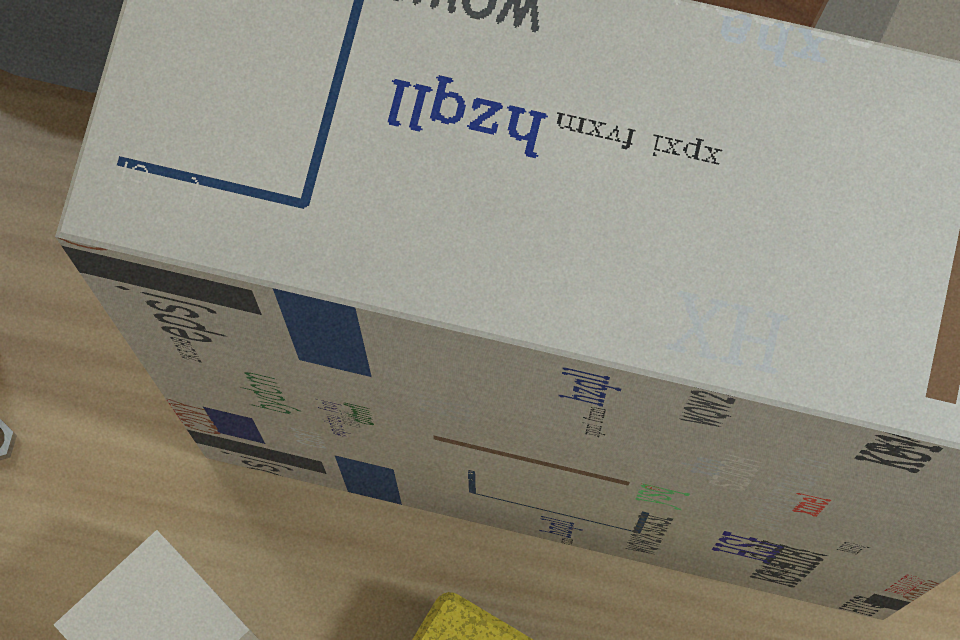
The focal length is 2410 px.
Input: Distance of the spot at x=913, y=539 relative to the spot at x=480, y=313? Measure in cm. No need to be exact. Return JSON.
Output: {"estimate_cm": 12}
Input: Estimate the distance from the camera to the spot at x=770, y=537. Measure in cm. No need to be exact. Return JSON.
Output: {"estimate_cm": 49}
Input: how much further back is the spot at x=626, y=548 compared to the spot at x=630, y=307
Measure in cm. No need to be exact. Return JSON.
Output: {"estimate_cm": 18}
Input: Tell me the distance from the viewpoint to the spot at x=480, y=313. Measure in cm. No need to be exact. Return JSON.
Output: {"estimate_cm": 37}
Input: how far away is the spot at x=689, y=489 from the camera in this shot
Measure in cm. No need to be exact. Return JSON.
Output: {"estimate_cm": 46}
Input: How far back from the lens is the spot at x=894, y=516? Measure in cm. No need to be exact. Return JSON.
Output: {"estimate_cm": 44}
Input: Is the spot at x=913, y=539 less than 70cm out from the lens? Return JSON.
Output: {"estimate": true}
